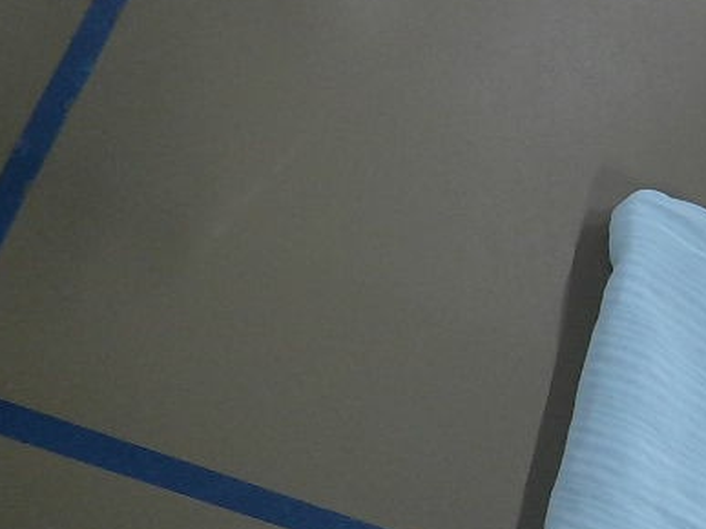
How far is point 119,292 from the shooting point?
11.31 inches

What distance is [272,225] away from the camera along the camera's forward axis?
12.12 inches

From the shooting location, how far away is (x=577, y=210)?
35.2 cm

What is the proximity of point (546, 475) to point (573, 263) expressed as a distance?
0.086 metres

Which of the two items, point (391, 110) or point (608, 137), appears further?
point (608, 137)

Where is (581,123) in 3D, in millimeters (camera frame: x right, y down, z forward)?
(99, -61, 360)

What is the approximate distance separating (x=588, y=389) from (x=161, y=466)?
0.539ft

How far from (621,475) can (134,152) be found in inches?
8.66

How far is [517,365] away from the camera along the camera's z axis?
0.329m

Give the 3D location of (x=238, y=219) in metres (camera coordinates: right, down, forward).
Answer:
(-0.040, -0.016, 0.304)

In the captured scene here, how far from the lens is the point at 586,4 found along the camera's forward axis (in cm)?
37.3

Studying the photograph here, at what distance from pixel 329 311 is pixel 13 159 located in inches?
4.57

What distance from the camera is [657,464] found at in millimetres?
337

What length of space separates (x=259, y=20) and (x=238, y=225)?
0.263 feet

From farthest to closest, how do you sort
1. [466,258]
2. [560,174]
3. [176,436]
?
1. [560,174]
2. [466,258]
3. [176,436]

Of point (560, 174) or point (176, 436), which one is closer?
point (176, 436)

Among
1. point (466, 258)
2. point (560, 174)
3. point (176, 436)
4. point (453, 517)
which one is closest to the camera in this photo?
point (176, 436)

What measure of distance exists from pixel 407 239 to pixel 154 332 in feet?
0.323

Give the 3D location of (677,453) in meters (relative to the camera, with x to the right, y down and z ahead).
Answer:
(0.133, 0.078, 0.342)

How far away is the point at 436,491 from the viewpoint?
310 millimetres

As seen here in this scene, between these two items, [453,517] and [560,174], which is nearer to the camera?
[453,517]

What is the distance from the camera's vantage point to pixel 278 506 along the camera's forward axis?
0.955 ft

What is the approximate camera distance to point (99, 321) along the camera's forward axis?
284 millimetres
